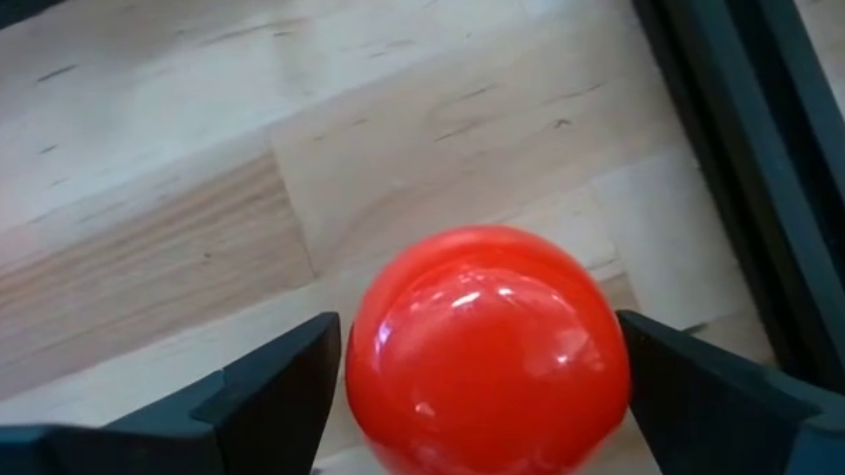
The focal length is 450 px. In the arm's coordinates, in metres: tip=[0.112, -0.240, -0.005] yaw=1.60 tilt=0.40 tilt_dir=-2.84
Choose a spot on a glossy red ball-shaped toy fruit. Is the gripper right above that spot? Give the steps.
Glossy red ball-shaped toy fruit: at (486, 359)
Spot straight below the gripper: (480, 332)
Offset right in the picture: about 0.002 m
Offset up in the picture: about -0.001 m
Picture right, in the arm's axes = (cos(yaw), sin(yaw)) = (cos(1.60), sin(1.60)) = (-0.029, 1.000)
Picture up, in the arm's axes = (-sin(yaw), cos(yaw)) = (-1.000, -0.029)
Move = offset right * picture right + offset up * picture up = 0.002 * (-0.029, 1.000) + (-0.001) * (-1.000, -0.029) = (0.001, 0.002) m
New position = tip + move = (0.112, -0.240) + (0.001, 0.002) = (0.113, -0.238) m
Distance to move = sqrt(0.001^2 + 0.002^2) = 0.002 m
Lined up (within 0.02 m)? 0.002 < 0.02, so yes
